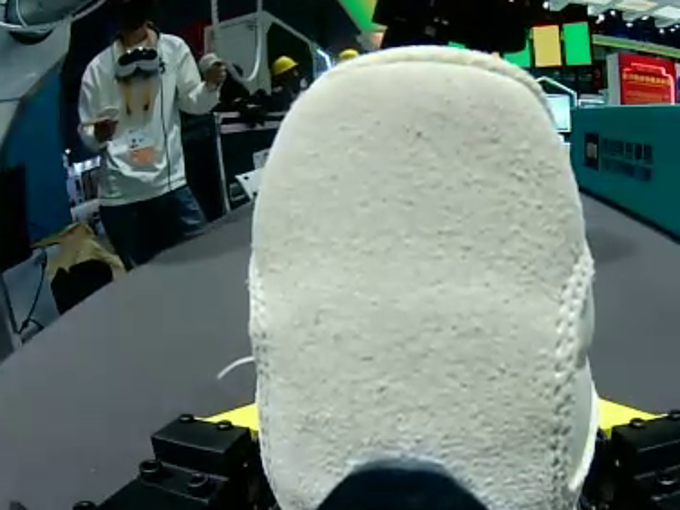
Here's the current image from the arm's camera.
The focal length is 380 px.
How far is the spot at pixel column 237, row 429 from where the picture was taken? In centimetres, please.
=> About 8.4cm.
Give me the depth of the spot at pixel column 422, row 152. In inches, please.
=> About 2.3in.
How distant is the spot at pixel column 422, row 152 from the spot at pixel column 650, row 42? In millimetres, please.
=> About 8118mm.
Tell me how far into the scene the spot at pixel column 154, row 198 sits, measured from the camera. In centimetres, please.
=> About 126.7cm.
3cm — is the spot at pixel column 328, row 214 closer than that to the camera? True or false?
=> False.
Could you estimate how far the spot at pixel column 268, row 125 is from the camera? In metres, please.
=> About 2.350m.
